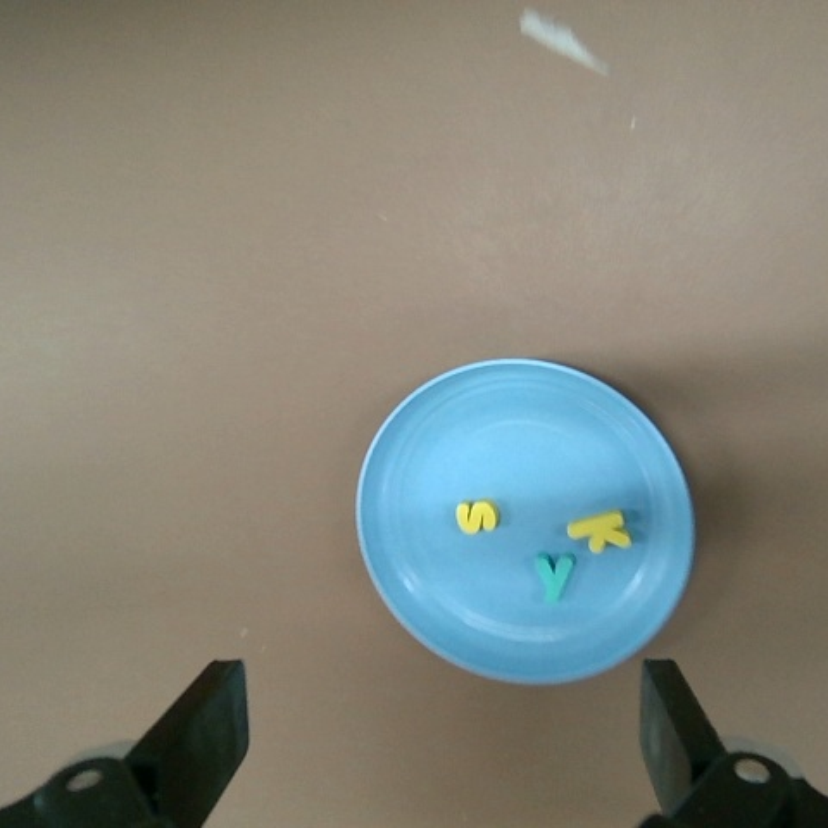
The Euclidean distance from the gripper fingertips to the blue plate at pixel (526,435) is 24.1 cm.
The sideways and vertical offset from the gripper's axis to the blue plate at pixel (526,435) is 3.3 cm to the right and 3.3 cm up.
